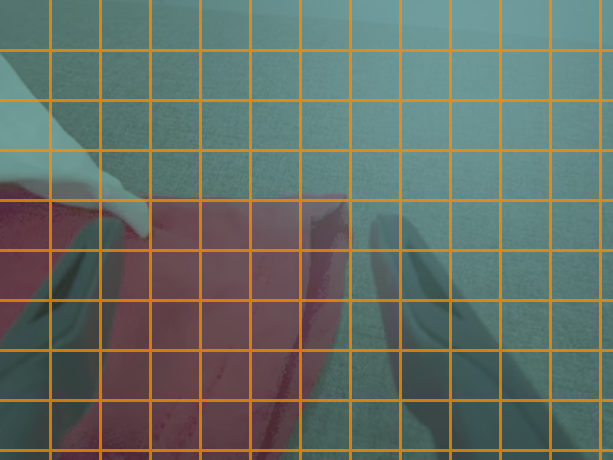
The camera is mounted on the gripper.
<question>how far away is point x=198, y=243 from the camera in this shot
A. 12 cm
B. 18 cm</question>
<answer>B</answer>
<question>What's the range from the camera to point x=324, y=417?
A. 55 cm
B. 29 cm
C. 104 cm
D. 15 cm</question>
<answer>D</answer>
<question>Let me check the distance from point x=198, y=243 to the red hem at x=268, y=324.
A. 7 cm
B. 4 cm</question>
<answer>B</answer>
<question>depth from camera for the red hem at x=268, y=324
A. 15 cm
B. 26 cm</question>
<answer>A</answer>
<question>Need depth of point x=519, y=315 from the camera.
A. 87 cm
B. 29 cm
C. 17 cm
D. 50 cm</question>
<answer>C</answer>
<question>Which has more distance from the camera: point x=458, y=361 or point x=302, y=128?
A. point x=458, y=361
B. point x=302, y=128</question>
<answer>B</answer>
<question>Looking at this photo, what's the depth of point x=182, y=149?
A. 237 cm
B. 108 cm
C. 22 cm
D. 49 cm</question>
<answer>C</answer>
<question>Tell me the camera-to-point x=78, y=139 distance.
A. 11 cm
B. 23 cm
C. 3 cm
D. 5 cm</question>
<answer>B</answer>
